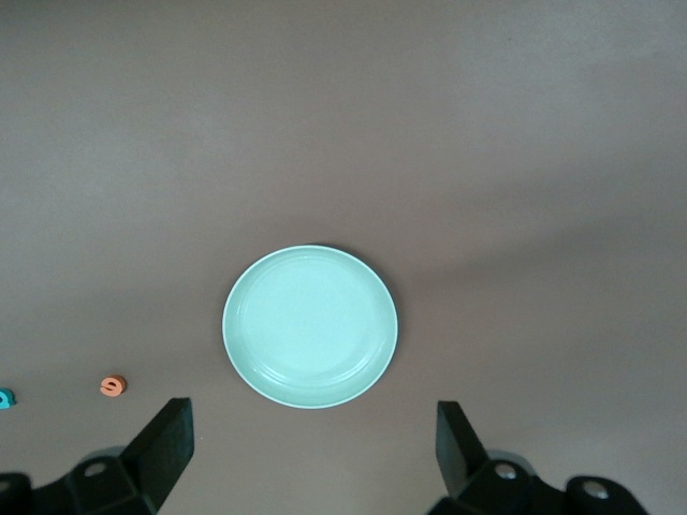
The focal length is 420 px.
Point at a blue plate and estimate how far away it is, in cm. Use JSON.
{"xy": [311, 322], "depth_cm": 49.1}
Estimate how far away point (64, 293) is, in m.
0.481
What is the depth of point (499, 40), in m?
0.424
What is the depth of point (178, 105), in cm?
43.4
